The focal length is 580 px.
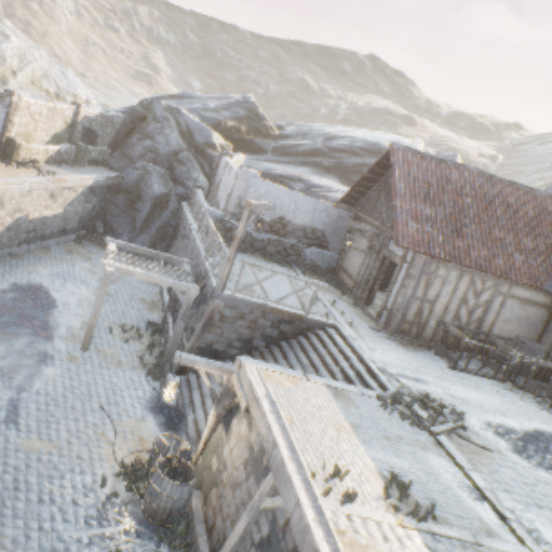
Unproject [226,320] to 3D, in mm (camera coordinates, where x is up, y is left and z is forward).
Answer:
(-1359, 1715, 18752)

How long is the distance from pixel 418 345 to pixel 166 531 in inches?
435

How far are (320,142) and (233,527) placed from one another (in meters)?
31.4

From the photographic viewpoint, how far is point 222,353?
19.1 m

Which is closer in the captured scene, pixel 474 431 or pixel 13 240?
pixel 474 431

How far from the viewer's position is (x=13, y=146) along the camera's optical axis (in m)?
24.5

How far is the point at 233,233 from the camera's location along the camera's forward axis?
82.0 ft

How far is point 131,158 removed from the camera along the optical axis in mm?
32311

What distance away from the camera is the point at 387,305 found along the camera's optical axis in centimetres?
2112

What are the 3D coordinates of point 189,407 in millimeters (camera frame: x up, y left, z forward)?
(-3827, 2660, 17366)

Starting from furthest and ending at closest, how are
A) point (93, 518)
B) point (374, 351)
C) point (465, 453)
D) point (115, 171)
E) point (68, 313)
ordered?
1. point (115, 171)
2. point (68, 313)
3. point (374, 351)
4. point (465, 453)
5. point (93, 518)

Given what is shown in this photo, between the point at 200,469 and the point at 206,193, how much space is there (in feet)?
64.9

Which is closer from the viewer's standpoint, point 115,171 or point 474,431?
point 474,431

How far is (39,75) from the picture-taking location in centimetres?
3562

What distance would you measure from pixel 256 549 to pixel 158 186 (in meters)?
23.0

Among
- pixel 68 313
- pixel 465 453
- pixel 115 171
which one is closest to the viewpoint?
pixel 465 453

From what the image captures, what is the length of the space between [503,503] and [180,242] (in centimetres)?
1842

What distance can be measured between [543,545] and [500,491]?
1418 mm

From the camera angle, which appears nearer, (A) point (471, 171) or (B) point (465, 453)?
(B) point (465, 453)

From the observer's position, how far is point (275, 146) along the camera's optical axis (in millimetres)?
40342

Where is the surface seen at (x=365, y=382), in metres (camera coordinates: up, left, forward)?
(-2.72, -2.19, 16.44)

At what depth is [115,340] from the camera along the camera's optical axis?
783 inches

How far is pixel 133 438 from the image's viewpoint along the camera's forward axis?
1510 cm
